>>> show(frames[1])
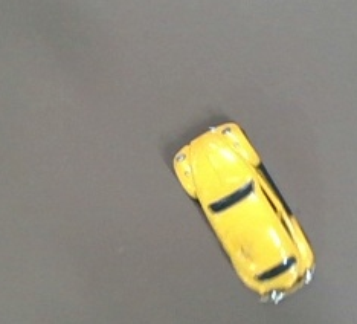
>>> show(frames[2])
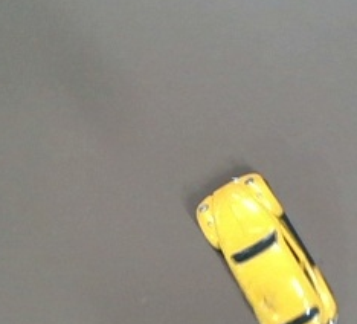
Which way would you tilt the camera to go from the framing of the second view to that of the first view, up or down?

Down

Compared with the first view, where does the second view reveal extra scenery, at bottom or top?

Top

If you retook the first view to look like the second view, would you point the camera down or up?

Up

